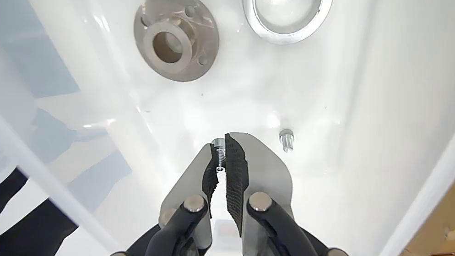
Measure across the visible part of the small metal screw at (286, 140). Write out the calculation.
Physical size ≈ 2.0 cm
Edge pixels: (286, 129), (286, 152)
Size in the image = 152 − 129 = 23 px
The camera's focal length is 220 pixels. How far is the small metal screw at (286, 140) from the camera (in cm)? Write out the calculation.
Distance = focal length × physical size / size in the image = 220 × 2.0 / 23 = 19.1 cm
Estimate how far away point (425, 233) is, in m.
0.194
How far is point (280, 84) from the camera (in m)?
0.165
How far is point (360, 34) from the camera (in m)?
0.136
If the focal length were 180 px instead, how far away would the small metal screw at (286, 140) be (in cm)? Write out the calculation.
Distance = focal length × physical size / size in the image = 180 × 2.0 / 23 = 15.7 cm
